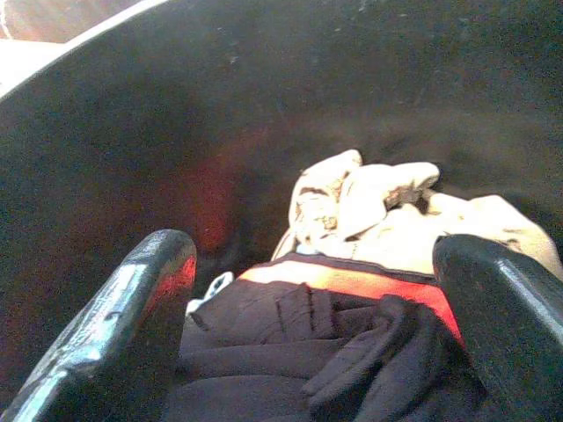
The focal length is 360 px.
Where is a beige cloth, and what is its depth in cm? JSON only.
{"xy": [353, 211], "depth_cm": 24.7}
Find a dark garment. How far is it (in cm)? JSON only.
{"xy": [276, 351], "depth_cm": 17.0}
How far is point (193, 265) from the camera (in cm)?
10.5
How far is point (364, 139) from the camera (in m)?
0.26
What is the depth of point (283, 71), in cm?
22.6
